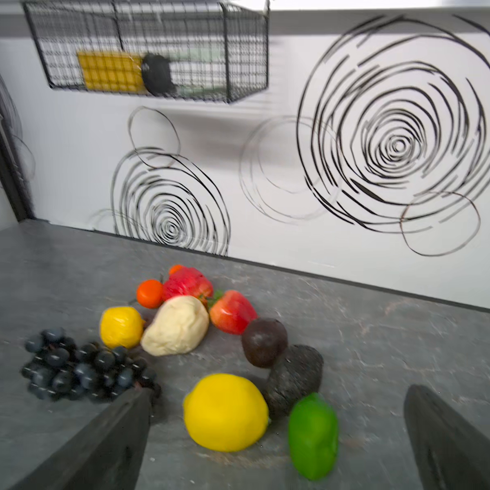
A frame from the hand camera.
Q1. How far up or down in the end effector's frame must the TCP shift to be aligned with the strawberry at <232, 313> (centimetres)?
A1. 17.3 down

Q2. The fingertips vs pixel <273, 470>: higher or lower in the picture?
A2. higher

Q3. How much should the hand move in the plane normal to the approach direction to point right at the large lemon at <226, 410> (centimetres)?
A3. 5.0 left; 16.3 down

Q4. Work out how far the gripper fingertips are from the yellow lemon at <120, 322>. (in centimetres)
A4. 34.2

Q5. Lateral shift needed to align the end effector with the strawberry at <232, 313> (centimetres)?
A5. 6.7 left

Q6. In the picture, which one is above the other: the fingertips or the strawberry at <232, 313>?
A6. the strawberry at <232, 313>

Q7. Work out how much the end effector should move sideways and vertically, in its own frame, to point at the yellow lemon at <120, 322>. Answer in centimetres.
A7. 21.0 left; 16.1 down

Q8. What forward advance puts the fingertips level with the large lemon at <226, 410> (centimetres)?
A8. 10.6

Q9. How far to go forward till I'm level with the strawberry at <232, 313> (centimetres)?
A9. 24.9

